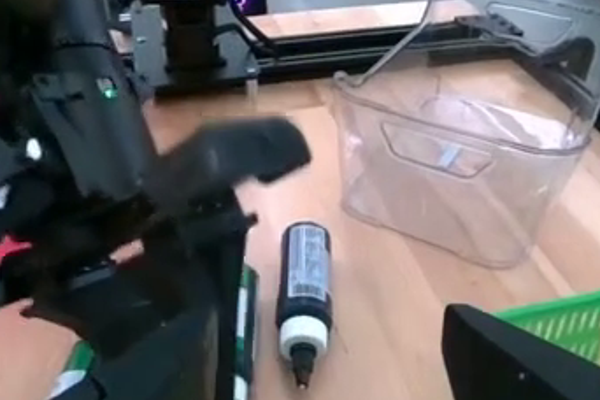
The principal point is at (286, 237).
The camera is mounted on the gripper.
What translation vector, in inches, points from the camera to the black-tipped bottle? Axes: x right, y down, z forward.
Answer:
(0.5, 2.0, 13.0)
